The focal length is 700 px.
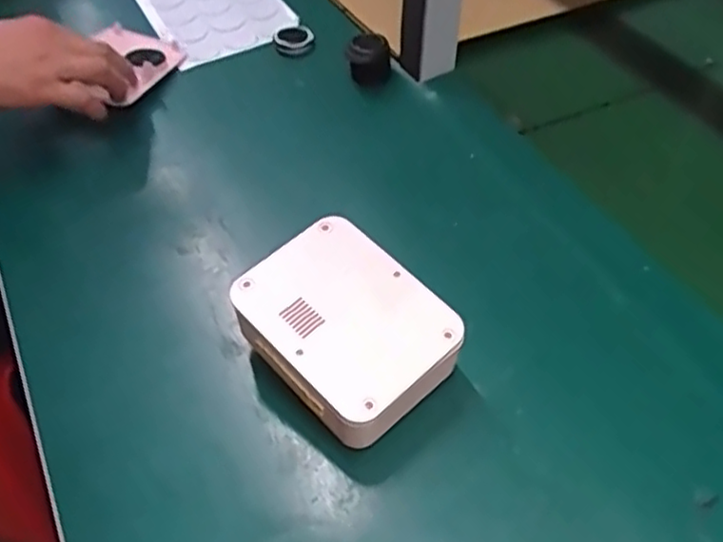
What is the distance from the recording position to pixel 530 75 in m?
0.676

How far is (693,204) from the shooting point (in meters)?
0.603

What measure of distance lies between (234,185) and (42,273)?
0.172 metres

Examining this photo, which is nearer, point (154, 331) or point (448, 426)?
point (448, 426)

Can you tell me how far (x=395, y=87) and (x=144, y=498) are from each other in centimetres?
42.3

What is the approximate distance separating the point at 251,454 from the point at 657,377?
0.861 feet

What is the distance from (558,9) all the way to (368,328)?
51.0 centimetres

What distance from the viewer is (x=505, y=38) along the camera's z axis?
0.701 metres

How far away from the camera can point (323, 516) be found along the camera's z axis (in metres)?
0.408

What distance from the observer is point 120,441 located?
0.457 metres

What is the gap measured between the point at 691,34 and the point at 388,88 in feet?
1.113

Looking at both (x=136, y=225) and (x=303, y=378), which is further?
(x=136, y=225)

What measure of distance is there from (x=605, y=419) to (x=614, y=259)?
13.7cm

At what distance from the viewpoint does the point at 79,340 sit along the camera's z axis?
507 millimetres

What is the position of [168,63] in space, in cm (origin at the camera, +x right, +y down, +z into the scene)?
(-19.1, -20.6, 69.3)

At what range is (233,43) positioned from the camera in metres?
0.735

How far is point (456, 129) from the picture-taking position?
622mm

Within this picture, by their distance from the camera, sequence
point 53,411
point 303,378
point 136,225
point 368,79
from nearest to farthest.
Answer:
point 303,378 < point 53,411 < point 136,225 < point 368,79

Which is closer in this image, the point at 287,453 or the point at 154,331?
the point at 287,453

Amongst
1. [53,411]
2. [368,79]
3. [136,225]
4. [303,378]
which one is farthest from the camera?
[368,79]

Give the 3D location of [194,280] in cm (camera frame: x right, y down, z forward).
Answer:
(-12.8, 0.7, 53.3)

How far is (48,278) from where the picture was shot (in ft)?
1.736

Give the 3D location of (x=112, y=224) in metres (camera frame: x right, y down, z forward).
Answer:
(-0.209, -0.039, 0.587)
